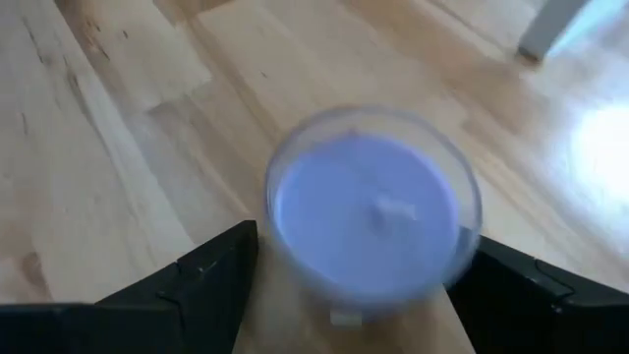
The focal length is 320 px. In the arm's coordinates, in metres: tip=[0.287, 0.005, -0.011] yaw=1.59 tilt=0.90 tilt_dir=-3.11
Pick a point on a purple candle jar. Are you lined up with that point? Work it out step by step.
Purple candle jar: pixel (374, 197)
Going straight down, the gripper lands at: (349, 232)
Gap right in the picture ≈ 0.005 m
Gap up in the picture ≈ -0.003 m
Picture right, in the arm's axes = (cos(yaw), sin(yaw)) = (cos(1.59), sin(1.59)) = (-0.019, 1.000)
Picture up, in the arm's axes = (-sin(yaw), cos(yaw)) = (-1.000, -0.019)
Move = gap right × picture right + gap up × picture up = 0.005 × (-0.019, 1.000) + (-0.003) × (-1.000, -0.019) = (0.003, 0.005) m
Goal = tip + move = (0.287, 0.005) + (0.003, 0.005) = (0.290, 0.010) m
Distance to move = √(0.003² + 0.005²) = 0.006 m
Lined up (within 0.02 m)? 0.006 < 0.02, so yes
